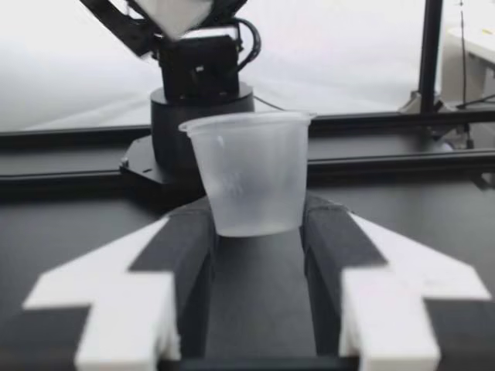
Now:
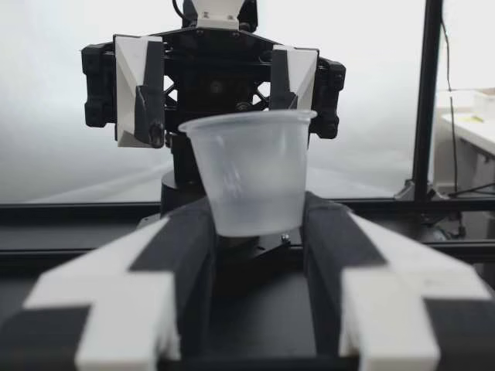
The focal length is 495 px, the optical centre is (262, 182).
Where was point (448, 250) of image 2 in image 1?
[454, 161]
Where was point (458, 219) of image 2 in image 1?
[466, 132]
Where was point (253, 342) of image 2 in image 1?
[250, 257]
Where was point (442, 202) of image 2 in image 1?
[450, 114]
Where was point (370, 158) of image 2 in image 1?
[372, 72]
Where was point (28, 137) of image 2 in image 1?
[8, 62]
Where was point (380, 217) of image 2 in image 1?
[384, 131]
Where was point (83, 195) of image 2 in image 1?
[73, 123]
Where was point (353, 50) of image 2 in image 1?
out of view
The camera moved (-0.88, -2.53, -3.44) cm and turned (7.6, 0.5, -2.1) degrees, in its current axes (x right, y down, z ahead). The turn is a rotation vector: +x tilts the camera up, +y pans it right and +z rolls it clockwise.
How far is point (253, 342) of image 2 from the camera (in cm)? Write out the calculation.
Same point in image 1: (250, 257)
Lens distortion: small
Without the rotation = (250, 257) rotated by (-7.6, -0.5, 2.1) degrees = (241, 325)
Shift in y = 325 - 342 = -17 px
Pixels from centre = 325 - 182 = 143 px
Depth = (focal length * move down - pixels from centre * move ahead) / shift = (495 * (-2.53) - 143 * (-3.44)) / (-17) = (-1252.35 - (-491.92)) / (-17) = -760.43 / (-17) = 44.7 cm
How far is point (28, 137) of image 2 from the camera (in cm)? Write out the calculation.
Same point in image 1: (8, 62)
Lens distortion: small
Without the rotation = (8, 62) rotated by (-7.6, -0.5, 2.1) degrees = (12, 120)
Shift in y = 120 - 137 = -17 px
Pixels from centre = 120 - 182 = -62 px
Depth = (focal length * move down - pixels from centre * move ahead) / shift = (495 * (-2.53) - (-62) * (-3.44)) / (-17) = (-1252.35 - 213.28) / (-17) = -1465.63 / (-17) = 86.2 cm
